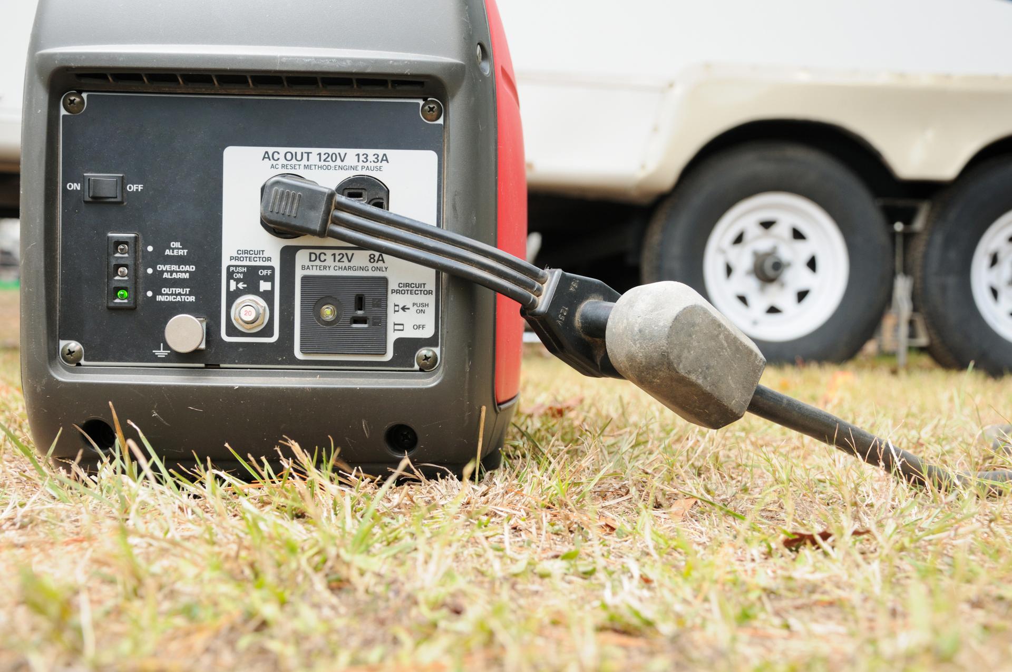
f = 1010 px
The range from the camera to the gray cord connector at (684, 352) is twenty-one inches.
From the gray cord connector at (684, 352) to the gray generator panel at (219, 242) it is eleven inches.
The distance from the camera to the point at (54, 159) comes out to twenty-three inches.
